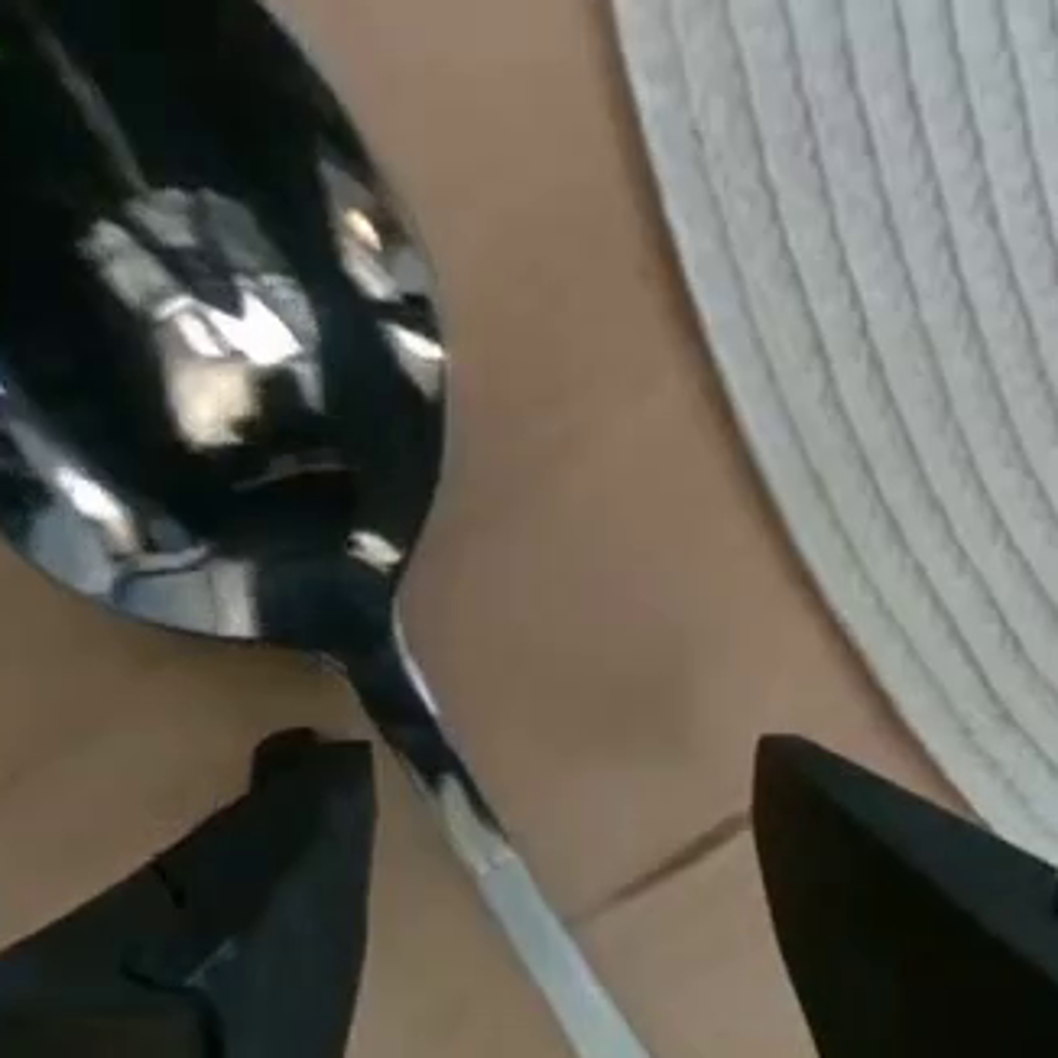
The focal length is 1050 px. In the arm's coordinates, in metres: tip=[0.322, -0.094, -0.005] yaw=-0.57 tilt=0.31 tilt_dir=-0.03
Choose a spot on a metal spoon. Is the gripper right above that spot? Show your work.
Metal spoon: at (170, 326)
Going straight down, the gripper lands at: (521, 767)
Gap right in the picture ≈ -0.034 m
Gap up in the picture ≈ 0.044 m
Picture right, in the arm's axes = (cos(yaw), sin(yaw)) = (cos(-0.57), sin(-0.57)) = (0.842, -0.540)
Picture up, in the arm's axes = (-sin(yaw), cos(yaw)) = (0.540, 0.842)
Move = gap right · picture right + gap up · picture up = -0.034 · (0.842, -0.540) + 0.044 · (0.540, 0.842) = (-0.005, 0.055) m
Goal = tip + move = (0.322, -0.094) + (-0.005, 0.055) = (0.317, -0.039) m
Length of the move = √((-0.005)² + 0.055²) = 0.055 m
Lined up (within 0.02 m)? 0.055 ≥ 0.02, so no
